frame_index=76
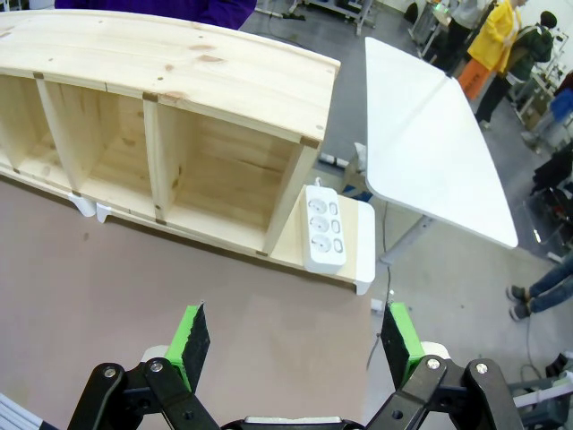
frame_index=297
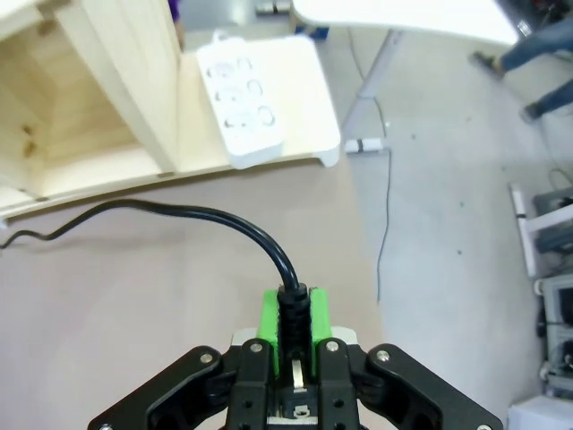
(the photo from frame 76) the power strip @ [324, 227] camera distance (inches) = 24
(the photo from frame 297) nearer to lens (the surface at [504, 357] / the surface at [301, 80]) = surface at [301, 80]
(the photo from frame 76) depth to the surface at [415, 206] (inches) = 34
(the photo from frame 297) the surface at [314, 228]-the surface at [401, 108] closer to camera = surface at [314, 228]
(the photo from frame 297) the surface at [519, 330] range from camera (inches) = 51
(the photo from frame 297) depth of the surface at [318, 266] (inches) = 17
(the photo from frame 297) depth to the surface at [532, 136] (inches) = 63
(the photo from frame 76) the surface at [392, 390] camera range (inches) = 55
